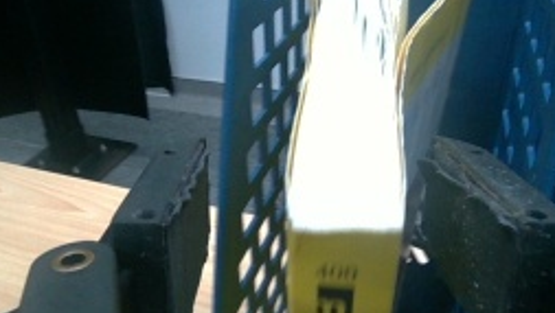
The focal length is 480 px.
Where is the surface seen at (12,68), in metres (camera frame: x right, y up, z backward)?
(-0.820, 0.271, -1.457)

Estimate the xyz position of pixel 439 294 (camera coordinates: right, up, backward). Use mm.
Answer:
(95, -81, -279)

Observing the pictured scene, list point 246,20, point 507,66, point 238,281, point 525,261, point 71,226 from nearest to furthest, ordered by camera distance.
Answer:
1. point 525,261
2. point 246,20
3. point 238,281
4. point 507,66
5. point 71,226

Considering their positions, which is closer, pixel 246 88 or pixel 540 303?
pixel 540 303

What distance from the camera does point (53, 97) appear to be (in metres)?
1.44

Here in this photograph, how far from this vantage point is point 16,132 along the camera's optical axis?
5.790 ft

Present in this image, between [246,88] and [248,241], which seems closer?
[246,88]

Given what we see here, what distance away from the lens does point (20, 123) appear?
1.81m

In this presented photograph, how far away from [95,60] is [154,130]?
45.0 centimetres

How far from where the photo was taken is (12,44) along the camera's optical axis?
1374 millimetres

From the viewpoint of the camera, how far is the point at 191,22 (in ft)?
6.08

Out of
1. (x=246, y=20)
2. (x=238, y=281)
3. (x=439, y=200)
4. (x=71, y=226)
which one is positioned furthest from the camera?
(x=71, y=226)

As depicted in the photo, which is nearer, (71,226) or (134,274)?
(134,274)

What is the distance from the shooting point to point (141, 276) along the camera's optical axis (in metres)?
0.07

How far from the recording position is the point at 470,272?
84 millimetres

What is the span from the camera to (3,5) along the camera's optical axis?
1308mm

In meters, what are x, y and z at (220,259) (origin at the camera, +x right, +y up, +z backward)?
(-0.017, -0.031, -0.143)

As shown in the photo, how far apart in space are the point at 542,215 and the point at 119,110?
4.851ft

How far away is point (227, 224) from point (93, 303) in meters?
0.08

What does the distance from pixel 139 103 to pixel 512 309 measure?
1.42m

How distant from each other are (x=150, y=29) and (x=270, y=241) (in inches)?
71.16

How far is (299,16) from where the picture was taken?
0.18 m

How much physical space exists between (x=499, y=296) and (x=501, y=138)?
0.13 metres
